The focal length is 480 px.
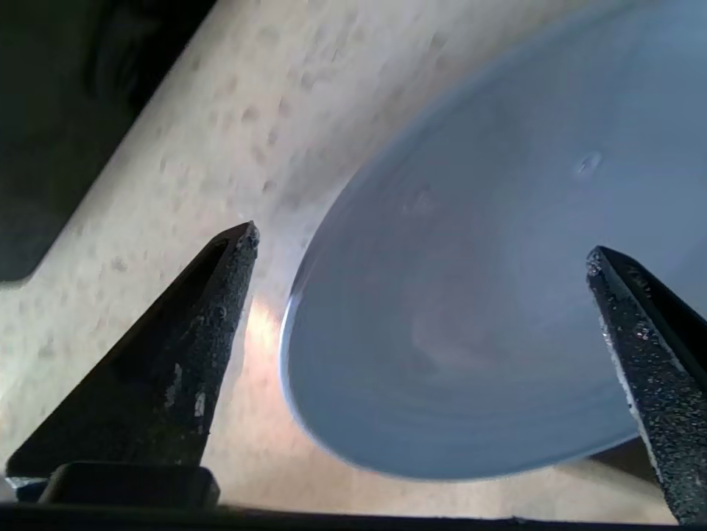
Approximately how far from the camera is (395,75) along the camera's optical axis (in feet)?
0.37

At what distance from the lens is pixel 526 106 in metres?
0.12

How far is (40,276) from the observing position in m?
0.12

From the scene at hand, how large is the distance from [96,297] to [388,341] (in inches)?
3.68

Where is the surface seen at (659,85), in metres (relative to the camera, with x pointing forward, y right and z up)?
(0.123, 0.082, 0.048)

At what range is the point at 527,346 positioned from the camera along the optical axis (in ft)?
0.64

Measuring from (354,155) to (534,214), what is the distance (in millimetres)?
63

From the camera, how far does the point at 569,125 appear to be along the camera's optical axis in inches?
5.01

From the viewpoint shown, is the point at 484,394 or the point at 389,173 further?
the point at 484,394

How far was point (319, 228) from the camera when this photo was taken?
13.5cm

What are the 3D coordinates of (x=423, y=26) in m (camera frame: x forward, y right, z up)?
(0.107, 0.016, 0.053)

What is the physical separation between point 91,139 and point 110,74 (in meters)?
0.01

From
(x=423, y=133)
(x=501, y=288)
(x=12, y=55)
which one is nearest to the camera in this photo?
(x=12, y=55)

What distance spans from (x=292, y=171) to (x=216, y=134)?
2.0 cm

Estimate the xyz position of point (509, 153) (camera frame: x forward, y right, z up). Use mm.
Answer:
(130, 43, 31)

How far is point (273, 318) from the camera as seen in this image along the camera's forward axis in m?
0.15

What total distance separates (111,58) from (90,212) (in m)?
0.04

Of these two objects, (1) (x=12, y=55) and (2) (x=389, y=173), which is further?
(2) (x=389, y=173)

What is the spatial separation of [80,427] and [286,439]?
14.5 cm

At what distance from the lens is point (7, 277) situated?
123mm

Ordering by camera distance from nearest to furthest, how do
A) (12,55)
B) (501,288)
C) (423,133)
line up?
(12,55) → (423,133) → (501,288)

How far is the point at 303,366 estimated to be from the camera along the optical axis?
15.5cm

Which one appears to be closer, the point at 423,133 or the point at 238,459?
the point at 423,133
